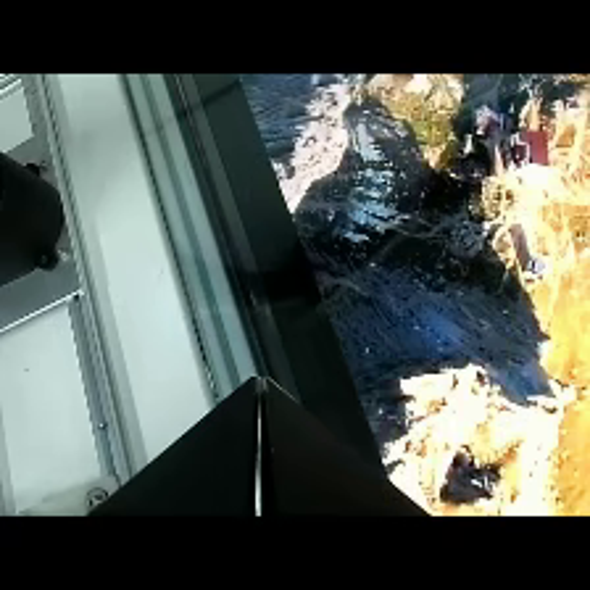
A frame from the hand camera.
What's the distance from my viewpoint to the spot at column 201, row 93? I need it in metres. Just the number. 0.578
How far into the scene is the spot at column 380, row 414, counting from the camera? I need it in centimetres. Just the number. 42.2
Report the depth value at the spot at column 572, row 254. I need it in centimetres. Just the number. 40.2
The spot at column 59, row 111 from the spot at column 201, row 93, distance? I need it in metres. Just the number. 0.170
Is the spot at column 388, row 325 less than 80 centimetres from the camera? yep
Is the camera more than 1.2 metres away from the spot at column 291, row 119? nope
